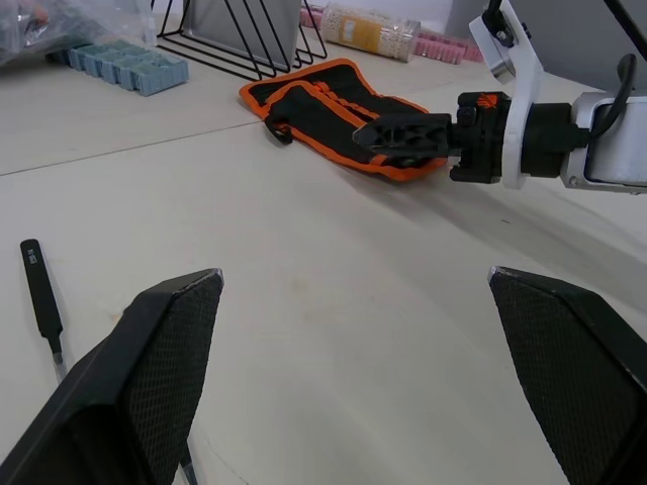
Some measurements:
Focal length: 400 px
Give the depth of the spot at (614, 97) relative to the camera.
around 9 in
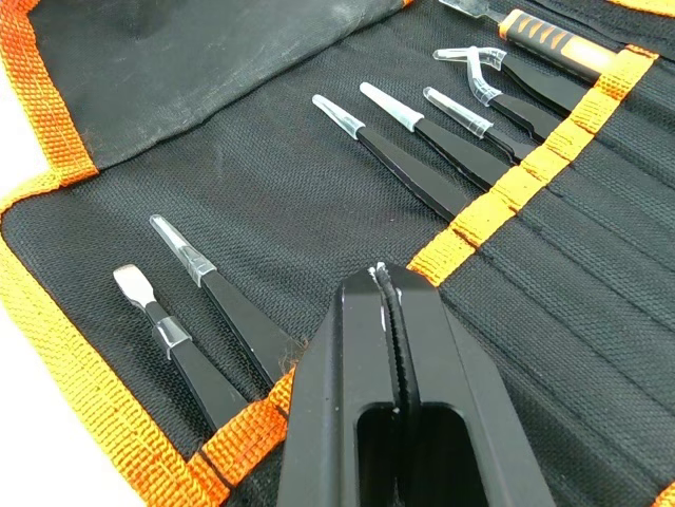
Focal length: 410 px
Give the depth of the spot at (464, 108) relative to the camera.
around 5 in
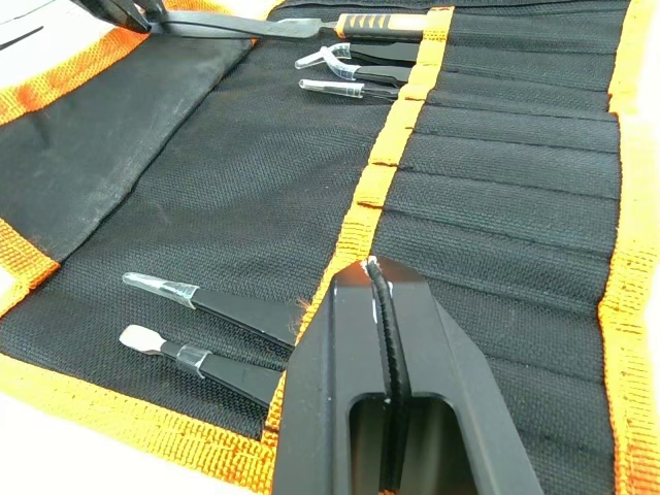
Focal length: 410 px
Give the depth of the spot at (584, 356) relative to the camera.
around 4 in
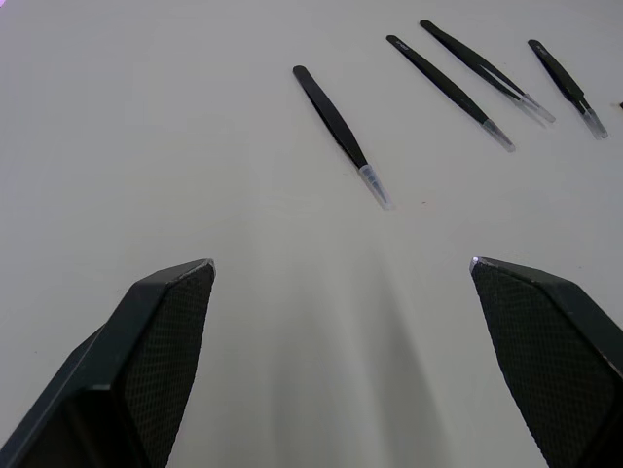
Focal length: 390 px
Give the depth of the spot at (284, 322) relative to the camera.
around 5 in
